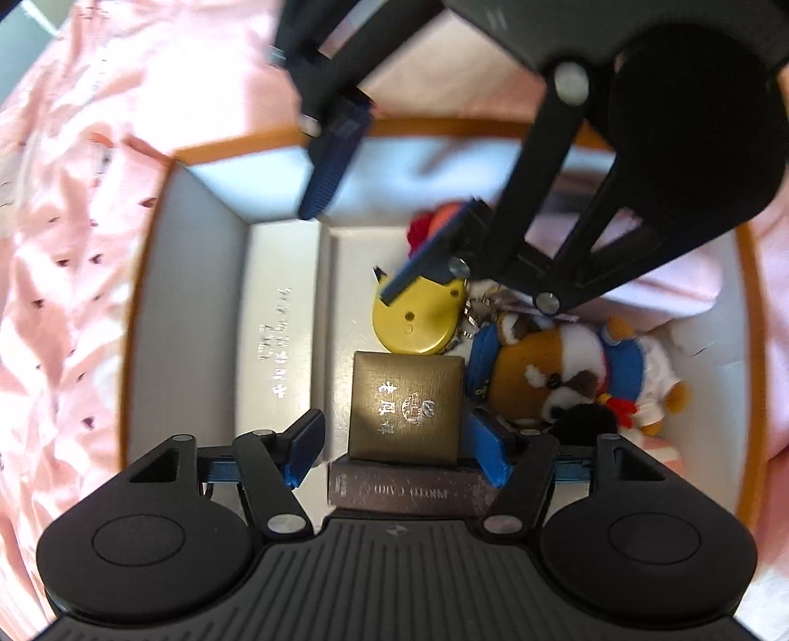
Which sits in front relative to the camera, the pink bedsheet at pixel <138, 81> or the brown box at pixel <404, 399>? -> brown box
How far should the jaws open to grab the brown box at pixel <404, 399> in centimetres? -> 4.2
